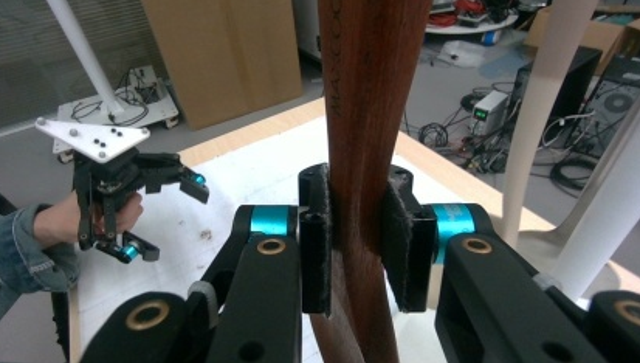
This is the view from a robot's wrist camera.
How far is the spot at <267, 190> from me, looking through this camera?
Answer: 21.4 inches.
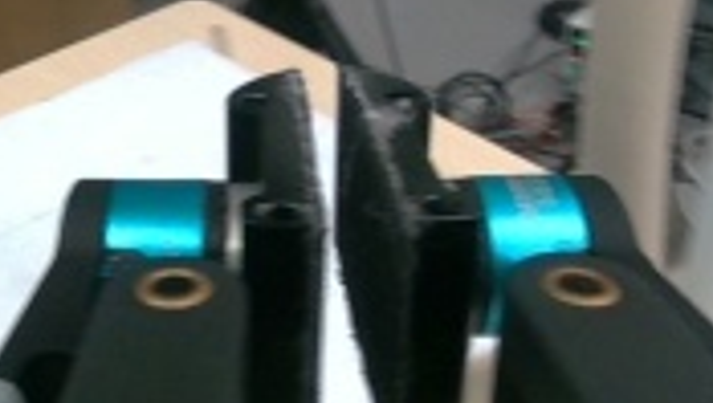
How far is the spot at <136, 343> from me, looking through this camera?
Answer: 2.3 inches.
